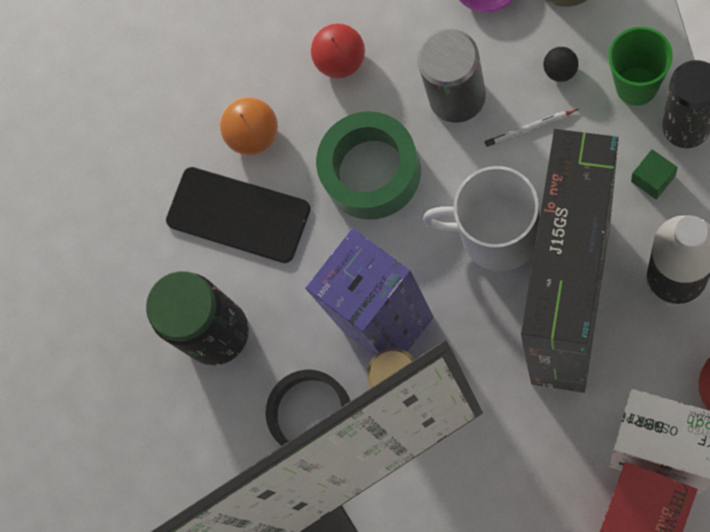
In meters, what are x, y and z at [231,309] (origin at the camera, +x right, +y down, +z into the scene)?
(-0.133, 0.047, 1.441)

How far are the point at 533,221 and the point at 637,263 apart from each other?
15.4 cm

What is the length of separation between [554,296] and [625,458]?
0.21m

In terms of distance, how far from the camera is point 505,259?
4.728ft

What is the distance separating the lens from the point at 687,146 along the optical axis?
4.863ft

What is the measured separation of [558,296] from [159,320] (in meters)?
0.43

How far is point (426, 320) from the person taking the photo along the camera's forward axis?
1469 millimetres

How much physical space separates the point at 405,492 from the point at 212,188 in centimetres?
41.5

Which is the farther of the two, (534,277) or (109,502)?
(109,502)

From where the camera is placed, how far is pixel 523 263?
4.879 ft

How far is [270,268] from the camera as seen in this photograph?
1535mm

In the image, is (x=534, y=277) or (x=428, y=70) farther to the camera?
(x=428, y=70)

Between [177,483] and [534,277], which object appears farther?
[177,483]

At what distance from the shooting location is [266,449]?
1.49 metres

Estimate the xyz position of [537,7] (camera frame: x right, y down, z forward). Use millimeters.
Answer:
(211, -300, 1560)

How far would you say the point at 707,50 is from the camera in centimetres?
243.5

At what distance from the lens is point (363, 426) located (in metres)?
1.05
